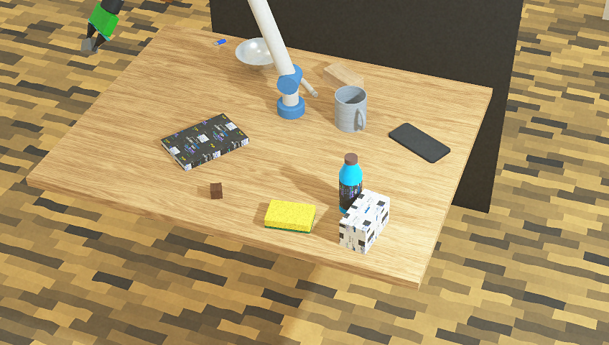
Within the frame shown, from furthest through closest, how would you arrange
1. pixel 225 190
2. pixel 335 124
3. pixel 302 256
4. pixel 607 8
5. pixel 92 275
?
pixel 607 8 → pixel 92 275 → pixel 335 124 → pixel 225 190 → pixel 302 256

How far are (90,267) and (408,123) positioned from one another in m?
1.273

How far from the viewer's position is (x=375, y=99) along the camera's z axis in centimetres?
240.5

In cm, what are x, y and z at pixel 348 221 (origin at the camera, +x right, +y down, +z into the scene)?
(9.7, 10.6, 195.3)

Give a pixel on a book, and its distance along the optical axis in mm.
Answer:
[204,141], 2258 mm

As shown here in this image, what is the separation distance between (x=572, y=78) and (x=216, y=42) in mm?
1769

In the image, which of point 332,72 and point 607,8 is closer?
point 332,72

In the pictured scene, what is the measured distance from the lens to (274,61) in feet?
7.385

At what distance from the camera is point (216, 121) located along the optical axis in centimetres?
231.8

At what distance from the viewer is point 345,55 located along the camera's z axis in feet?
9.592

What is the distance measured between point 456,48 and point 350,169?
0.921 meters

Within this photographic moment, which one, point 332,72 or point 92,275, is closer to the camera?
point 332,72

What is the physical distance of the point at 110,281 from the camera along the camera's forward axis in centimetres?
293.3

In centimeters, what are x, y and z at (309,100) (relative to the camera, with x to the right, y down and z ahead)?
(1.5, -19.3, 240.6)

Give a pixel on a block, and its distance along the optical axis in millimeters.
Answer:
(341, 76), 2419 millimeters

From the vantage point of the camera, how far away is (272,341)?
2.735 metres

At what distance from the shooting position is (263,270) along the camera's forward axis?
2955 millimetres

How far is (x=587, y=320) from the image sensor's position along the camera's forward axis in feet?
9.091

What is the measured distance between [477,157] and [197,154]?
1148 millimetres
